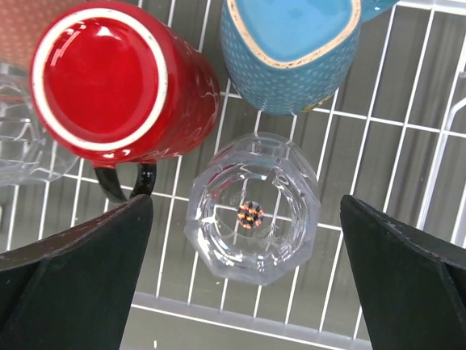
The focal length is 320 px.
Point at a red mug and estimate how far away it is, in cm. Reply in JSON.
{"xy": [123, 91], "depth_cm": 15.6}
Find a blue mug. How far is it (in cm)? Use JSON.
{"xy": [294, 16], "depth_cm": 12.8}
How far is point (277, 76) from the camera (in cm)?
13.8
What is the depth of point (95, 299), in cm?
9.5
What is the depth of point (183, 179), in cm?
28.8
